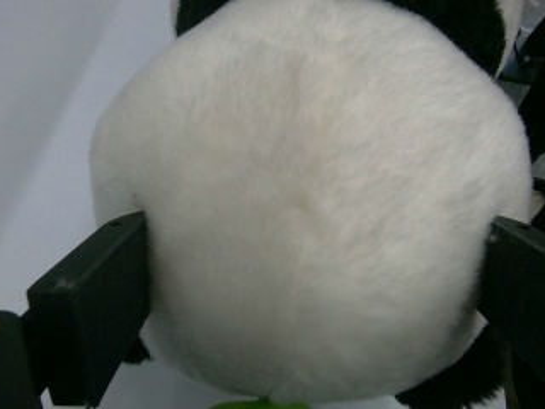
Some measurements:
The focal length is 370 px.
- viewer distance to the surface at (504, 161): 8.3 cm
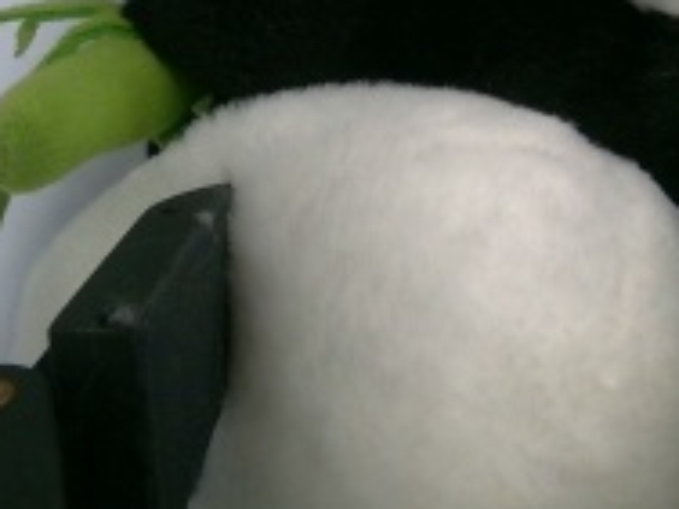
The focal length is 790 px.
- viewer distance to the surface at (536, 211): 8.9 cm
